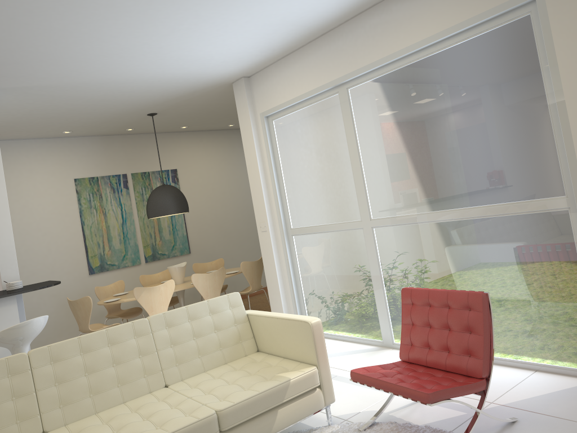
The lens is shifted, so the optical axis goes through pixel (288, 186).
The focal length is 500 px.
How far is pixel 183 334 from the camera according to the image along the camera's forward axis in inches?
144

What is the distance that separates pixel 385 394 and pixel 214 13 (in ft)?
10.8

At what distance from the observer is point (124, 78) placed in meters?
5.38

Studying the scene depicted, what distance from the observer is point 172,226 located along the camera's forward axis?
8.59m

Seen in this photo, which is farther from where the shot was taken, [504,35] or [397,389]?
[504,35]

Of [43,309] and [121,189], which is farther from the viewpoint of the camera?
[121,189]

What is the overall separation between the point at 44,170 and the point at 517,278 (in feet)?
21.7

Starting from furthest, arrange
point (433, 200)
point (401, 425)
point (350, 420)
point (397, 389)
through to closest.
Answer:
1. point (433, 200)
2. point (350, 420)
3. point (401, 425)
4. point (397, 389)

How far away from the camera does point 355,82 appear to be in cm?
485

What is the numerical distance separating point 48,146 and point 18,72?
3.17 metres

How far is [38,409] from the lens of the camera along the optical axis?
301 centimetres

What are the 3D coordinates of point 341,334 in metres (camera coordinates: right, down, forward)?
(0.58, 1.61, 5.44)

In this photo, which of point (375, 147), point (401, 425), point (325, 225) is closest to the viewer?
point (401, 425)

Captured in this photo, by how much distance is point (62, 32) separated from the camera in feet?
12.9

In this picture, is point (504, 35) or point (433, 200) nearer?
point (504, 35)

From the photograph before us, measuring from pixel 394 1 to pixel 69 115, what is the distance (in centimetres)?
443

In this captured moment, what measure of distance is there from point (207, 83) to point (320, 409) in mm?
4111

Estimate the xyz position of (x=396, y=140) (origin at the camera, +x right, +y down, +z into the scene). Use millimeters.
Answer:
(990, -428, 4554)

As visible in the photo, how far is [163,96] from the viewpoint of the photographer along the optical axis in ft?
20.9

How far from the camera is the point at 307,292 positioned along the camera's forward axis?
19.1 ft

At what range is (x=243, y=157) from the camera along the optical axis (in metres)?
9.69

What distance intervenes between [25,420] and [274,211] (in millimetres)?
3566

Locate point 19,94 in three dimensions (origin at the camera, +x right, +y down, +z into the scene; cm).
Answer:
(-285, -98, 529)
